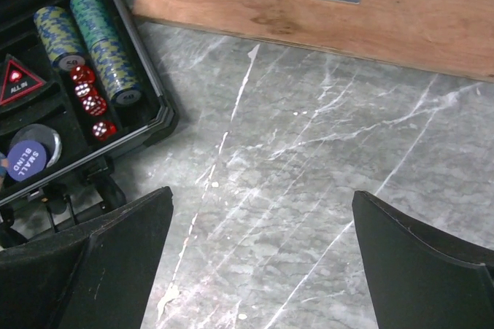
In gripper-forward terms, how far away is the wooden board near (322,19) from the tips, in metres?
0.281 m from the fingertips.
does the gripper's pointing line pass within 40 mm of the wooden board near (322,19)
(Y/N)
N
